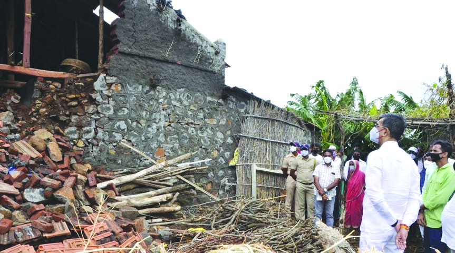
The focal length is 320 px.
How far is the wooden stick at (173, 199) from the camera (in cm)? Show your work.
Edges: (162, 206), (178, 192)
Actual span: about 44.0 cm
Span in the image = sqrt((178 - 162)^2 + (206 - 192)^2) = 21 px
Distance = focal length * actual span / span in the image = 320 * 44.0 / 21 = 670.5 cm
